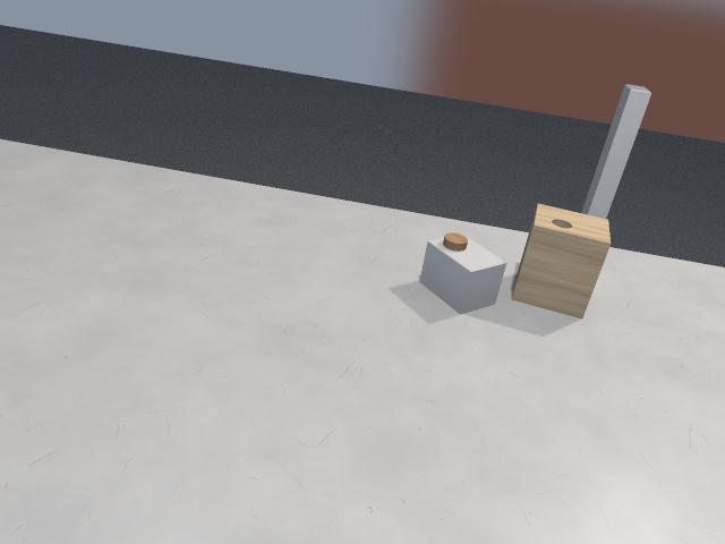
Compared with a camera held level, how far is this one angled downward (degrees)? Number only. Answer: 30
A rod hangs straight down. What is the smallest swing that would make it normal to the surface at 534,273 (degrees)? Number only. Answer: 90
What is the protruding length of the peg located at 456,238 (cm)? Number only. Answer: 0.8
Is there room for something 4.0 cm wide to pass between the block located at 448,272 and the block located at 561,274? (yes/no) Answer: No
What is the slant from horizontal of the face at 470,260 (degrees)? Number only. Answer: 0
